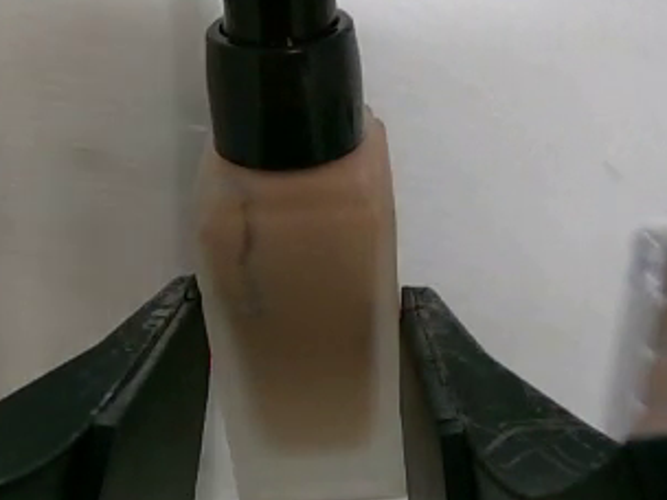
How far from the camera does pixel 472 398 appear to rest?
9.4cm

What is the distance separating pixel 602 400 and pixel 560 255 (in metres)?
0.060

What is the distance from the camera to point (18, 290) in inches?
11.11

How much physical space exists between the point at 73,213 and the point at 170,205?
3.1 centimetres

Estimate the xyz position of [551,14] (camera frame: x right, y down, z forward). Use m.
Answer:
(0.068, -0.073, 0.264)

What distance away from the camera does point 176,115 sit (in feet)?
0.873

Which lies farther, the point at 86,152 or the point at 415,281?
the point at 415,281

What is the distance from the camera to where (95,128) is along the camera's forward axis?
0.266 meters

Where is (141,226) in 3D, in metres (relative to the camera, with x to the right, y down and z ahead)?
(-0.062, -0.008, 0.278)

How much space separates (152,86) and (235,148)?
0.466ft

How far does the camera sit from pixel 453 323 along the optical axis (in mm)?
122

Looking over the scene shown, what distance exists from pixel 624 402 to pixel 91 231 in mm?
197

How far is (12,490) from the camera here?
6.2 cm

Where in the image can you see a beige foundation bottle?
(299, 218)

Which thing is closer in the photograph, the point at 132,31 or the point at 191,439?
the point at 191,439

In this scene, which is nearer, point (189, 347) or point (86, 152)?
point (189, 347)

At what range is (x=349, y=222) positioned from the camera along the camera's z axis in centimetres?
13.0

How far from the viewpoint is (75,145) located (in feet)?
0.876
